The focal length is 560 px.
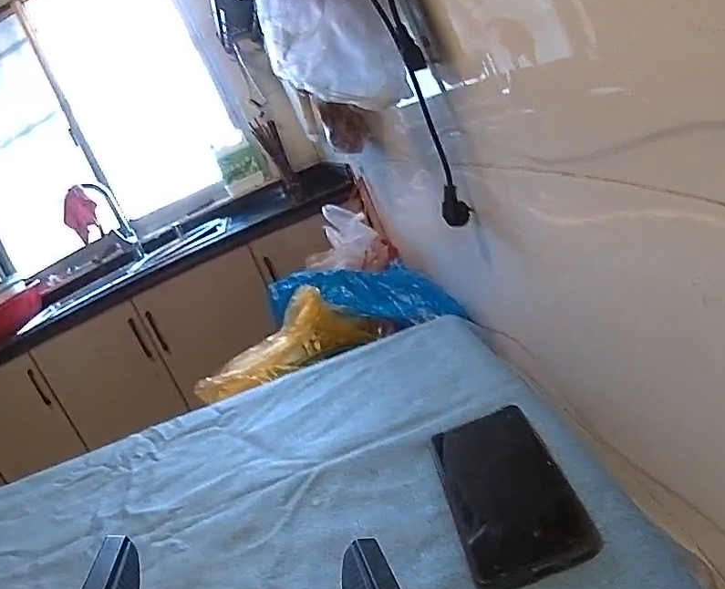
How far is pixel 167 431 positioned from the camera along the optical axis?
60.7 centimetres

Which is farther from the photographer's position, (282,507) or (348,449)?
(348,449)

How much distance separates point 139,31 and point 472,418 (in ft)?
6.73

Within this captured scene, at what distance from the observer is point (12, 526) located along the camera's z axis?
50.1cm

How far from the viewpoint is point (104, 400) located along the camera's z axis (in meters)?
1.54

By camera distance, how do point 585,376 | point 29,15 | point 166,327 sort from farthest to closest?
1. point 29,15
2. point 166,327
3. point 585,376

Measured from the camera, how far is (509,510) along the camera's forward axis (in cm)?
32.3

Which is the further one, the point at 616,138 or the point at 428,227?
the point at 428,227

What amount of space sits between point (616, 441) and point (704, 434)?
0.17 meters

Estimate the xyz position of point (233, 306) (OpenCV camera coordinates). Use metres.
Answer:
(-0.361, 0.032, 1.553)

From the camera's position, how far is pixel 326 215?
4.321 feet

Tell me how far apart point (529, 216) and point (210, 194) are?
1.70m

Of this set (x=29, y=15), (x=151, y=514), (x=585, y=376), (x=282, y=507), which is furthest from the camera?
(x=29, y=15)

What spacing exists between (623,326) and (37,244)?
7.236 feet

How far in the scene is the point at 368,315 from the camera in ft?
3.25

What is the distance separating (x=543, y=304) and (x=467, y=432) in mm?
261

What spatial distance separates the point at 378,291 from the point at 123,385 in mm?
957

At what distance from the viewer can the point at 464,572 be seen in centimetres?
29.5

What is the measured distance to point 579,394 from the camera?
1.951 feet

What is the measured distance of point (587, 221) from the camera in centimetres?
45.5

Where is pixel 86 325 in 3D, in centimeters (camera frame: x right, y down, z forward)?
(-79.2, 7.0, 147.9)

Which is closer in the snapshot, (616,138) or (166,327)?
(616,138)

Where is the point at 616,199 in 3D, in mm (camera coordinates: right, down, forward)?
(198, -80, 400)
